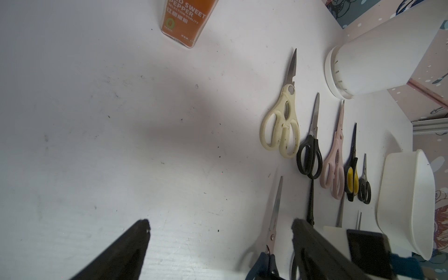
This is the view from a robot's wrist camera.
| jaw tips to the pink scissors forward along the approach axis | 8.0 in |
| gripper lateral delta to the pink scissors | right: 9.2 in |
